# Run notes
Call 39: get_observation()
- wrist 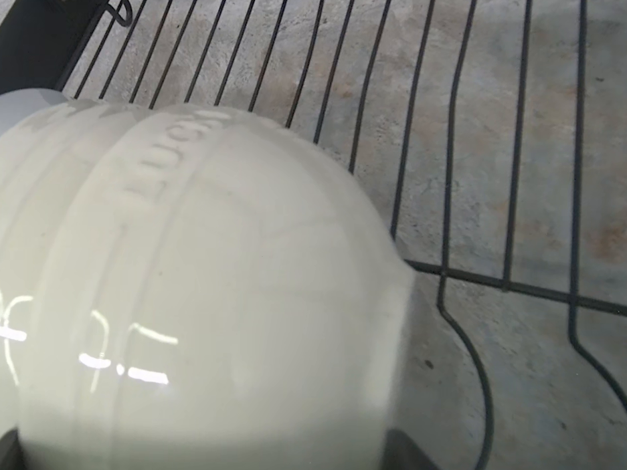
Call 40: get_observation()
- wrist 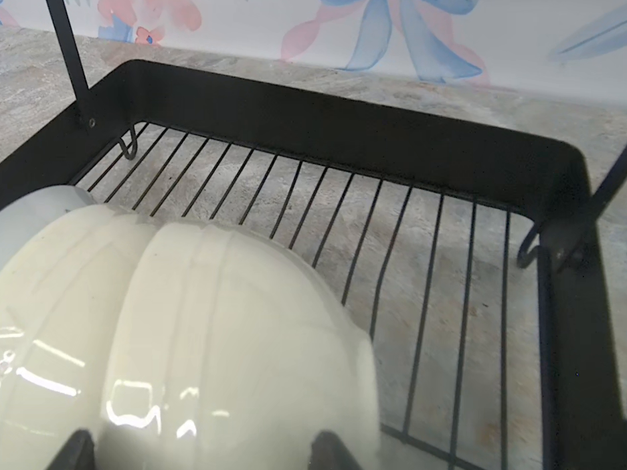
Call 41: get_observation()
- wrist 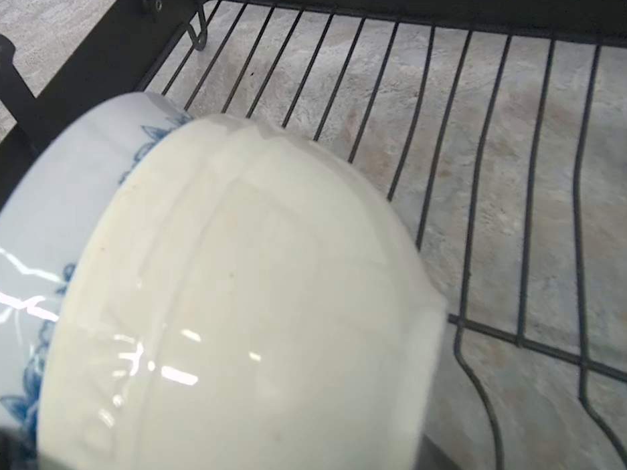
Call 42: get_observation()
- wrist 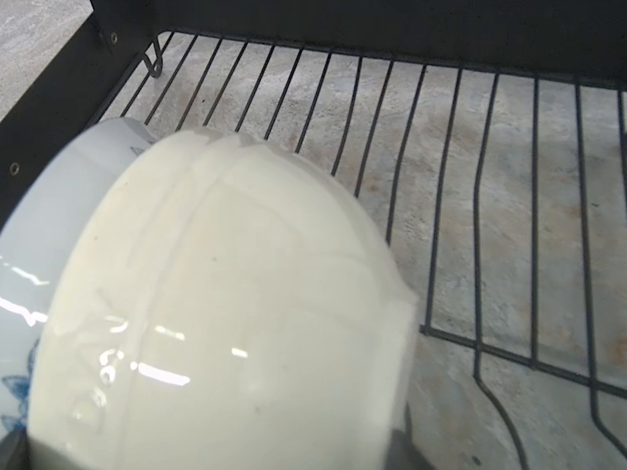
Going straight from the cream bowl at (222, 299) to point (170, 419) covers 2.1 centimeters.
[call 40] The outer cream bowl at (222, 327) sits 10.7 centimeters from the camera.
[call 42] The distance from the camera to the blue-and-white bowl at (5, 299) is 8.2 centimeters.
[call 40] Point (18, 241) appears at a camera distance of 12.4 centimeters.
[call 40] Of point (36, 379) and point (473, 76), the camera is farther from point (473, 76).
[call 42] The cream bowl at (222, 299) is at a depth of 8.3 centimeters.
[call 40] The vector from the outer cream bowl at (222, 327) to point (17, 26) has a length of 62.0 centimeters.
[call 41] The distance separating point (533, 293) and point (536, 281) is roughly 0.5 centimeters.
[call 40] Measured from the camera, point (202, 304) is 11.0 centimeters away.
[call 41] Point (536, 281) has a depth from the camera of 20.7 centimeters.
